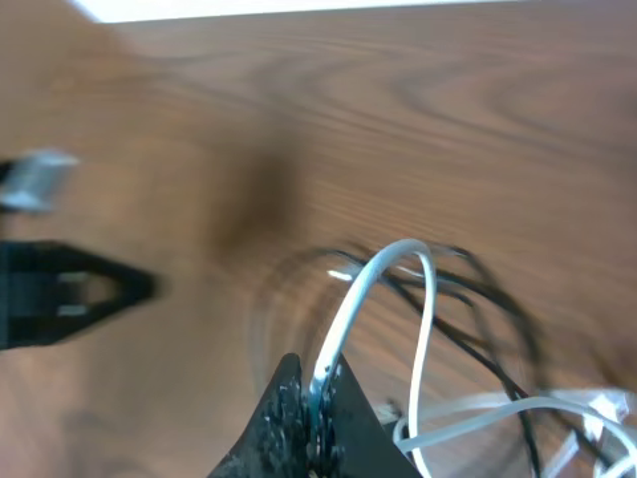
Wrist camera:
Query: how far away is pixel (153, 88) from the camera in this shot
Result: 644 millimetres.
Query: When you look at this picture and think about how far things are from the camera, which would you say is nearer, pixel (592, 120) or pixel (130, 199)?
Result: Pixel (592, 120).
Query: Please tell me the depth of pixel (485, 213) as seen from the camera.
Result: 337 millimetres.
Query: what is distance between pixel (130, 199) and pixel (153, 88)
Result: 192 millimetres.
